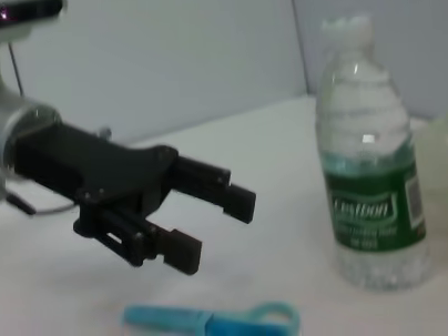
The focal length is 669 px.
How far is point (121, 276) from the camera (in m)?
0.525
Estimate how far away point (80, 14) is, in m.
0.853
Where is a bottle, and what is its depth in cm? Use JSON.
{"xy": [367, 182], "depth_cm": 41.7}
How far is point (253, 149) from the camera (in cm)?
78.0
